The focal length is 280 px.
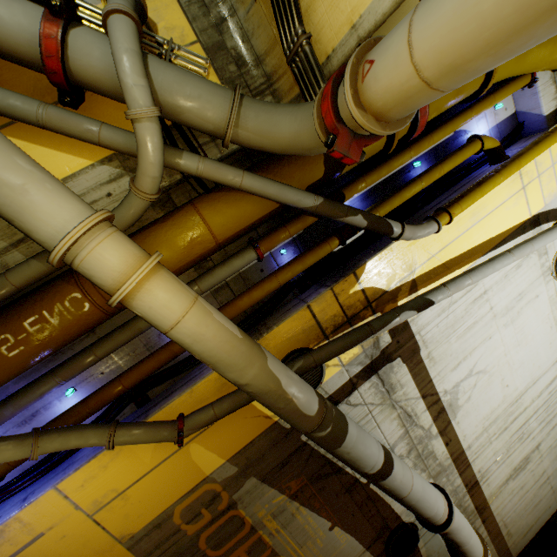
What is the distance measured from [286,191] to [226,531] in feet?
17.3

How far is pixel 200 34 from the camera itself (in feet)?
11.0

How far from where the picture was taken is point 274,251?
4484 millimetres

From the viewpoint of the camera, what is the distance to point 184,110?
2801 mm

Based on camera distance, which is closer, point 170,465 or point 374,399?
point 170,465

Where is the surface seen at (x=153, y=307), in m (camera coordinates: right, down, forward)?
(-1.10, 0.26, 2.45)

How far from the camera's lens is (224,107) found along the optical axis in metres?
2.86

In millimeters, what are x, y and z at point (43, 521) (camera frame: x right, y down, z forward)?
(-2978, 3078, 3523)

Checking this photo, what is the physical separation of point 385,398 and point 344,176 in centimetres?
402

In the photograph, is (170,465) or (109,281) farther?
(170,465)

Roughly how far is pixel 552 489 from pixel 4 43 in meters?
13.3

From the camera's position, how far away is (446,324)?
5.33m

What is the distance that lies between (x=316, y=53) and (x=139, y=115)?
1874mm

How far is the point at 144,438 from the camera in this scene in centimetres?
338

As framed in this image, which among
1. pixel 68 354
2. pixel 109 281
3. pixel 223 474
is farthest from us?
pixel 223 474

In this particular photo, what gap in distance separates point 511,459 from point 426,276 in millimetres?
5493

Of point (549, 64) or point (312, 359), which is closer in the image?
point (312, 359)

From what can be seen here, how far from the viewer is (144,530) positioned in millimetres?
3965

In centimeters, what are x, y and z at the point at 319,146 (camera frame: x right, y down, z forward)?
(41, -131, 276)

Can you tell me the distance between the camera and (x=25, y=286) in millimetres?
2971

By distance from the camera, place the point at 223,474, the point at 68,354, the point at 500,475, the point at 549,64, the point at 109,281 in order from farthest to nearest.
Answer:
the point at 500,475 > the point at 549,64 > the point at 223,474 > the point at 68,354 > the point at 109,281

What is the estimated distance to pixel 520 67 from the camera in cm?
477

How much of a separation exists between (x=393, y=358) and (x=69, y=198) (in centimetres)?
511
